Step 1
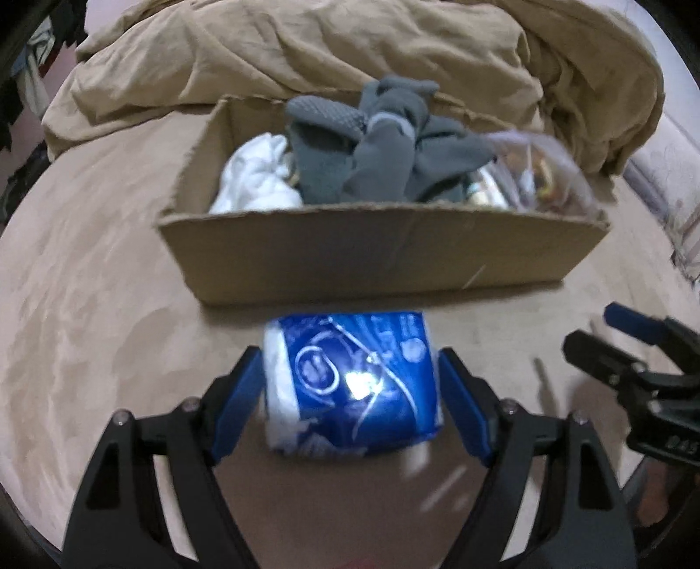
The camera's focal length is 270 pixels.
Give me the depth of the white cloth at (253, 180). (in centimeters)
11.4

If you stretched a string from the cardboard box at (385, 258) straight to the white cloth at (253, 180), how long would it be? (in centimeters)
7.1

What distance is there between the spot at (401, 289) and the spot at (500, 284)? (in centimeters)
7.0

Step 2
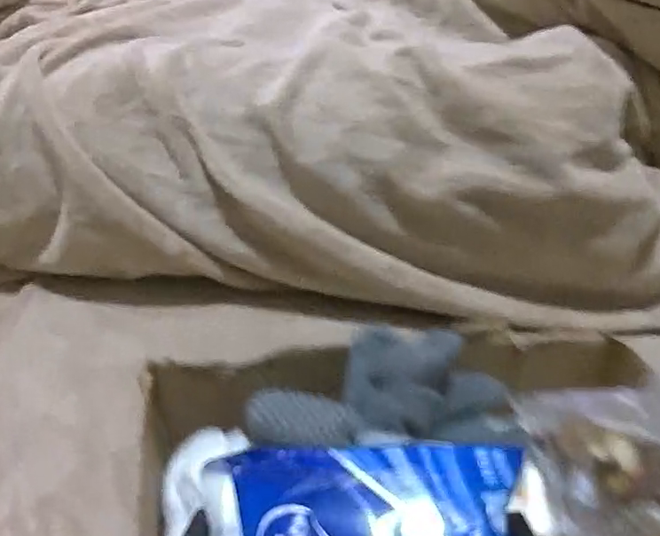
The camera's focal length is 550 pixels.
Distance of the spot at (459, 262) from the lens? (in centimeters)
37.1

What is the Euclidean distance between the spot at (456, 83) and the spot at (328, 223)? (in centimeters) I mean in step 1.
28.6

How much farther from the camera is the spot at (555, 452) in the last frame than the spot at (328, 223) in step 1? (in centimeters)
12.0

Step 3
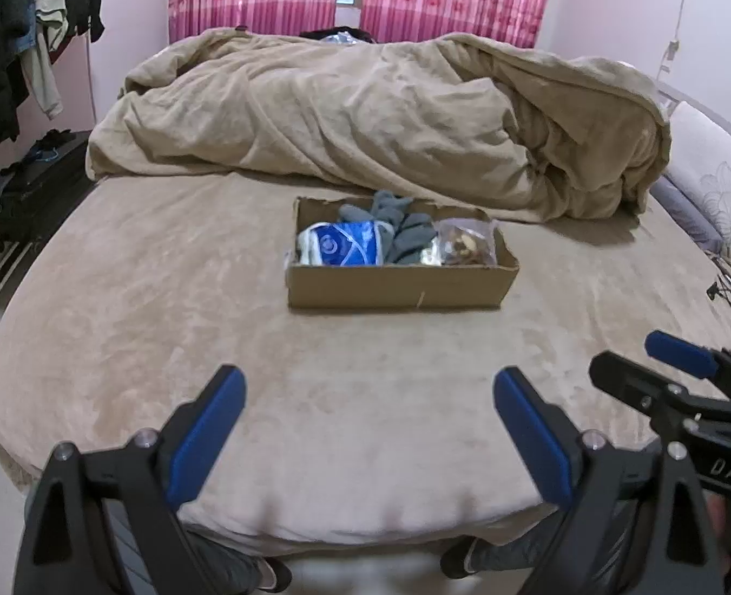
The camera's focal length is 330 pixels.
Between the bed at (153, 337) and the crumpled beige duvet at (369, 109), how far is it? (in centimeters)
44.6

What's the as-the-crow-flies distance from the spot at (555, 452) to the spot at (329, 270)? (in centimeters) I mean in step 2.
20.2

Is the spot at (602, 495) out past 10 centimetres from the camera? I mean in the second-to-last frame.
Yes.

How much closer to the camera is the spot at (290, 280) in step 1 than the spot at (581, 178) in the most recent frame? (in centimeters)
40.5

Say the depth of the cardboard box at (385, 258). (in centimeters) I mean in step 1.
10.5

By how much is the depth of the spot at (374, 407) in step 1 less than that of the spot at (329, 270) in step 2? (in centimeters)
27.5

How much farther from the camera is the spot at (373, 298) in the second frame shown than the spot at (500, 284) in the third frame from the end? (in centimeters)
22.8

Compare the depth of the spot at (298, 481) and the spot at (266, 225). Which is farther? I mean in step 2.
spot at (266, 225)

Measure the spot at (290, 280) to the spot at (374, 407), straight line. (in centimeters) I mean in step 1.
6.0

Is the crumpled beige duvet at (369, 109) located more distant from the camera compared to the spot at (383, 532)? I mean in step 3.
Yes.

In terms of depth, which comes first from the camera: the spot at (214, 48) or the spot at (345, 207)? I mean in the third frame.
spot at (345, 207)

